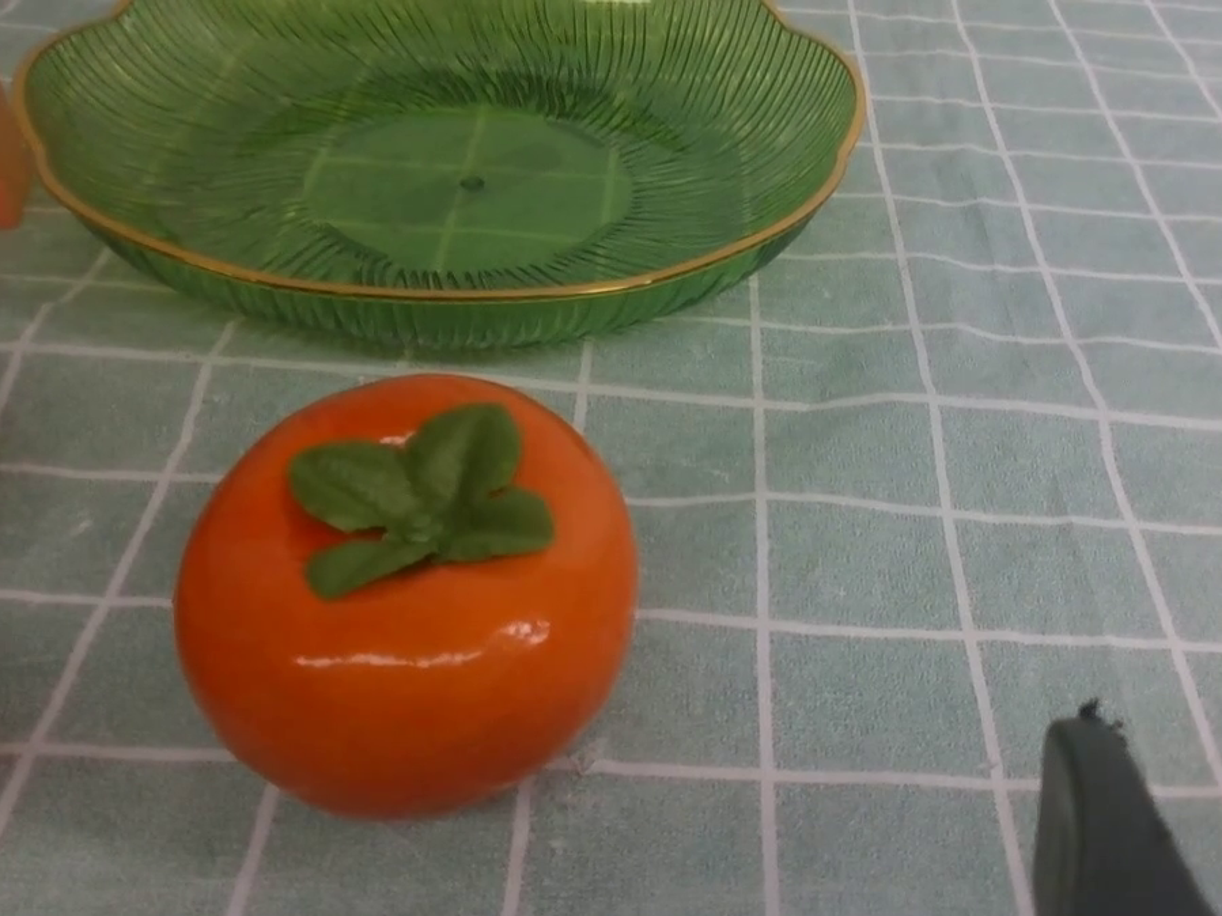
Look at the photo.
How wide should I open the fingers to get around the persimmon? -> 8.2 centimeters
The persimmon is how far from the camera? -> 20.4 centimeters
